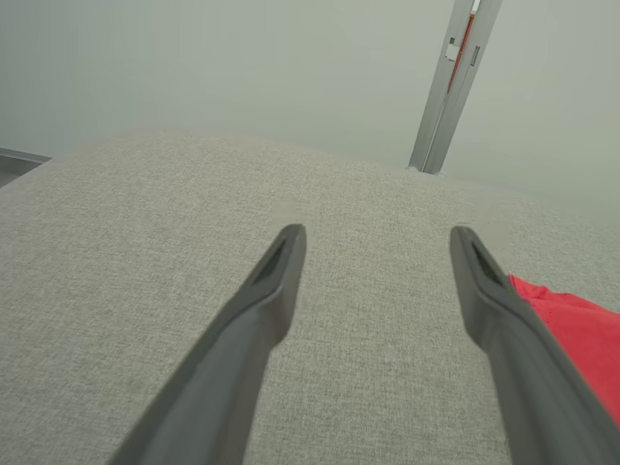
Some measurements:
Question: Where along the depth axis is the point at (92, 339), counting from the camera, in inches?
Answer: 8.6 inches

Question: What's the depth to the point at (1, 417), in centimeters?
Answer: 18.4 centimeters

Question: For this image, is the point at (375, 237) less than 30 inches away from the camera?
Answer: yes

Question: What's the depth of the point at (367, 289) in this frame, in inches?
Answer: 10.1 inches

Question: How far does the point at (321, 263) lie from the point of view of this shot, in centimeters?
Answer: 27.6 centimeters

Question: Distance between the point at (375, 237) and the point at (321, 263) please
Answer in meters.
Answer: 0.061 meters

